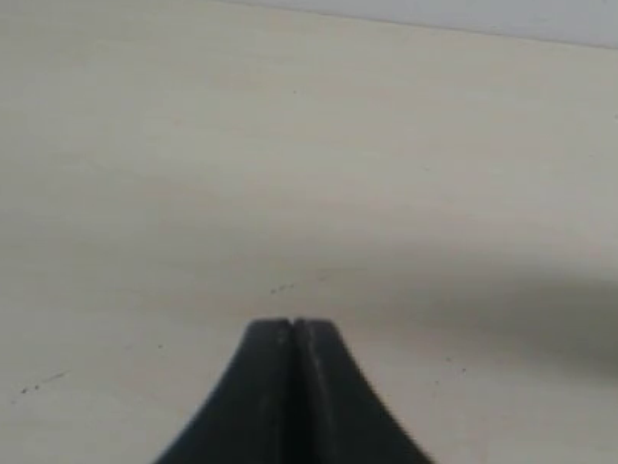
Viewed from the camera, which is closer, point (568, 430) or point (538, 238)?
point (568, 430)

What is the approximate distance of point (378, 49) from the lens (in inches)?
23.77

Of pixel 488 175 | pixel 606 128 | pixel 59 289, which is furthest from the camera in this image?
pixel 606 128

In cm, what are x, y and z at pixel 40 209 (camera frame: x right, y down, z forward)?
(-14.5, -1.2, 40.6)

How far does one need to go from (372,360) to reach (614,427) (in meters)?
0.107

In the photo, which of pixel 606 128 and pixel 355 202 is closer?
pixel 355 202

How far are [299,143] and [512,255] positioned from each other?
151 millimetres

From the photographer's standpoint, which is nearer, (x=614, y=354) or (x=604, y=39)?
(x=614, y=354)

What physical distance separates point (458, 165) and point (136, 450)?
278mm

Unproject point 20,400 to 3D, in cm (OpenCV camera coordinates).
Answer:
(-11.8, 6.8, 31.5)

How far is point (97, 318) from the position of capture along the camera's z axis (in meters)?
0.353

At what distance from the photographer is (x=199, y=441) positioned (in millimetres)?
82

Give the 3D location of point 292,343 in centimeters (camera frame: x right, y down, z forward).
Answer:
(-0.2, 1.5, 10.7)

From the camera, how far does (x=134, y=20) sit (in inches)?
23.48

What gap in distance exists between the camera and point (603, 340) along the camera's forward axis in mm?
381

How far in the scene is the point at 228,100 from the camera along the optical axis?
1.693ft

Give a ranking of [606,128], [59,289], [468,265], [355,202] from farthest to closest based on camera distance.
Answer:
1. [606,128]
2. [355,202]
3. [468,265]
4. [59,289]

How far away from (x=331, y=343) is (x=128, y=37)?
1.680 feet

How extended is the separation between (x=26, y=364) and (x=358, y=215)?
0.195 meters

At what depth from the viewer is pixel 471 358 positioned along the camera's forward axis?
1.185ft

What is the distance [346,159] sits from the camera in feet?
1.564

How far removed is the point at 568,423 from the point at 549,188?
18.2cm

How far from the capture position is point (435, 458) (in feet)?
1.044
